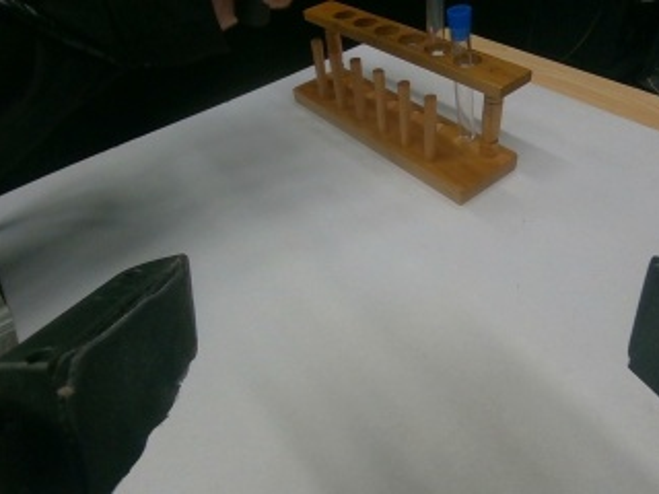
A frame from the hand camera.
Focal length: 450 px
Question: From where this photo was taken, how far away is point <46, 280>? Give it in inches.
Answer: 13.7

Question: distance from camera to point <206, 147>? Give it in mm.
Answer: 449

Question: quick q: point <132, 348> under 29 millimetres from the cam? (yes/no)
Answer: no

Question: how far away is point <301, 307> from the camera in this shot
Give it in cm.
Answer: 29.6

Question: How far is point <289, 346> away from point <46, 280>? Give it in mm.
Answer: 203

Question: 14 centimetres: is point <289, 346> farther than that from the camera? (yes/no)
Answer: yes

